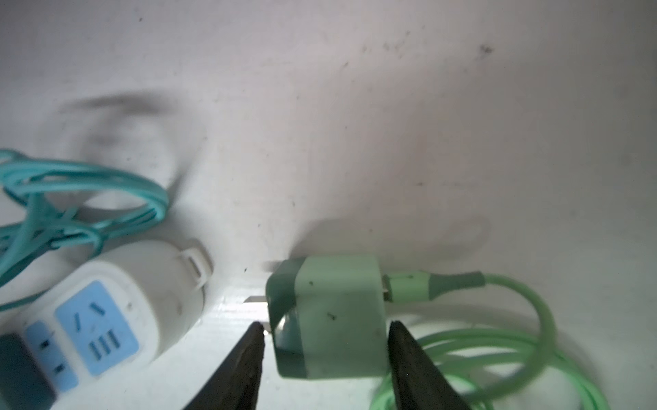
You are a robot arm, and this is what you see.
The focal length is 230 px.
**Given the plug @ (338, 301) and the spot at pixel (331, 202), return the one farther from the camera. Answer in a sentence.**
In this photo, of the plug @ (338, 301) and the spot at pixel (331, 202), the more distant one is the spot at pixel (331, 202).

**distance camera the spot at pixel (454, 269)
Use mm. Roughly is fine. Answer in a sentence.**
The distance between the lens and the spot at pixel (454, 269) is 102 millimeters.

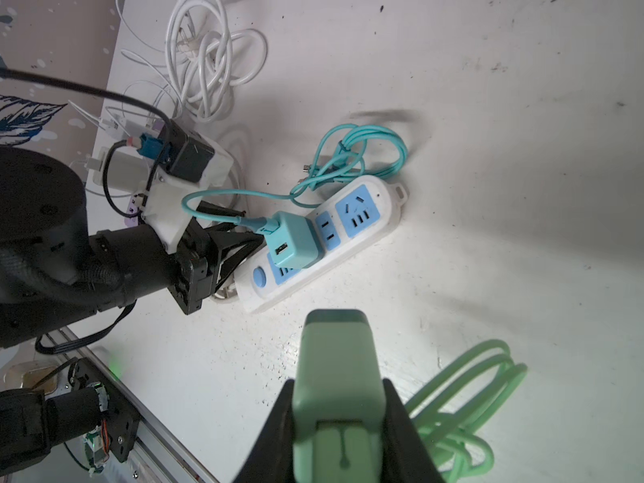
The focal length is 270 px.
**Given the spot at pixel (595, 76) and the spot at pixel (138, 461), return the one farther from the camera. Answer in a sentence.**
In this photo, of the spot at pixel (595, 76) and the spot at pixel (138, 461), the more distant one is the spot at pixel (138, 461).

**distance camera the white power strip @ (388, 201)
Use mm. Roughly is fine. Answer in a sentence.**
The distance between the lens and the white power strip @ (388, 201) is 224 millimeters.

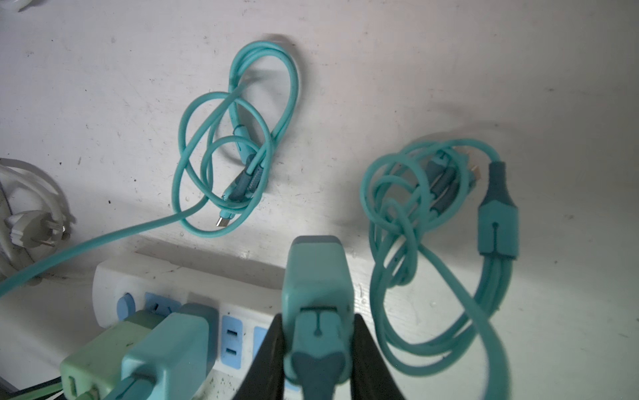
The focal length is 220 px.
**Given the pale green adapter @ (100, 357) and the long white plastic power strip @ (165, 280), return the one farther from the camera. Answer in a sentence.**
In this photo, of the pale green adapter @ (100, 357) and the long white plastic power strip @ (165, 280), the more distant one is the long white plastic power strip.

**distance camera the spot at pixel (367, 350)
Use mm. Roughly is fine. Answer in a sentence.**
The distance between the lens and the spot at pixel (367, 350) is 68 millimeters.

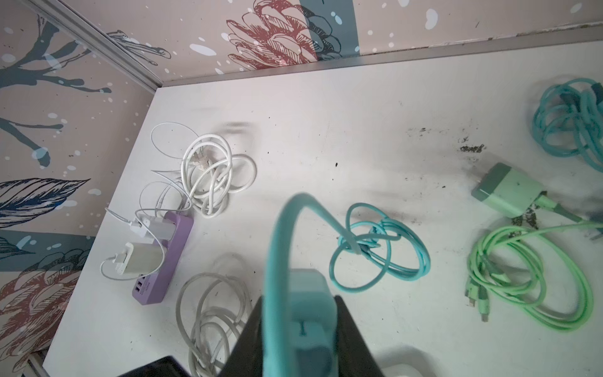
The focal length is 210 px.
**Given the spot at pixel (131, 283) and the teal charger plug @ (306, 303), return the one farther from the camera. Answer in a sentence.**
In this photo, of the spot at pixel (131, 283) and the teal charger plug @ (306, 303), the more distant one is the spot at pixel (131, 283).

**distance camera the white tabletop @ (326, 130)
Use mm. Roughly is fine. Answer in a sentence.**
The distance between the lens and the white tabletop @ (326, 130) is 367 millimeters.

